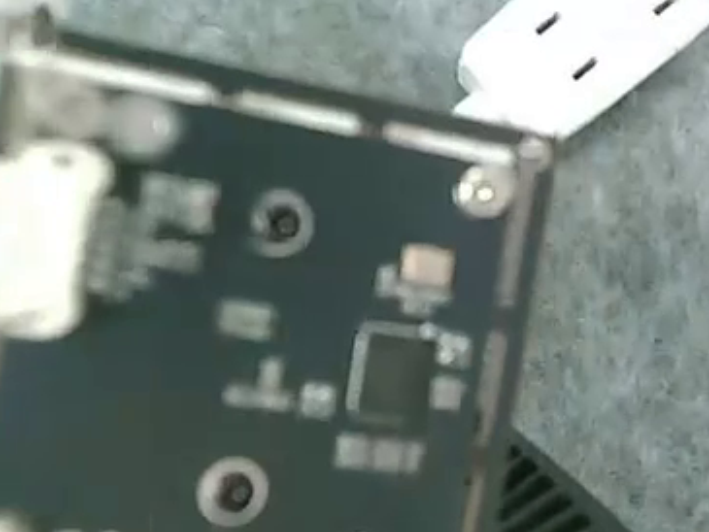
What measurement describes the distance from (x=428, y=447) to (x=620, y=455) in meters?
0.140

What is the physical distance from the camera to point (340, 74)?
20.4 centimetres

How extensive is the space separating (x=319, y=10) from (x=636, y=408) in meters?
0.117

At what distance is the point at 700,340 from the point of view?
197mm

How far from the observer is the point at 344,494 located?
70 millimetres

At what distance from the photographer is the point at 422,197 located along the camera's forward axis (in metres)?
0.068

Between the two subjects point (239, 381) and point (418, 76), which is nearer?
point (239, 381)

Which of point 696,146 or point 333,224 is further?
point 696,146

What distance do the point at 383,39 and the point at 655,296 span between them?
8.6 centimetres

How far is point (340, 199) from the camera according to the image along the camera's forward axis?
68 mm

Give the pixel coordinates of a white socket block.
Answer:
(585, 24)

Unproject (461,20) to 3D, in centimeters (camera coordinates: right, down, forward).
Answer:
(2.5, -5.7, 20.4)

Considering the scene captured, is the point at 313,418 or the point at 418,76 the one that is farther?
the point at 418,76

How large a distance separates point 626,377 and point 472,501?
0.137m

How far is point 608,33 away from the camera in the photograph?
0.185m

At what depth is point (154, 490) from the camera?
67mm

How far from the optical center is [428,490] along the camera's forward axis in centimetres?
7.0

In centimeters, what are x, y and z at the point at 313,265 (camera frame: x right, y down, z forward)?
(-0.3, 0.0, 6.8)
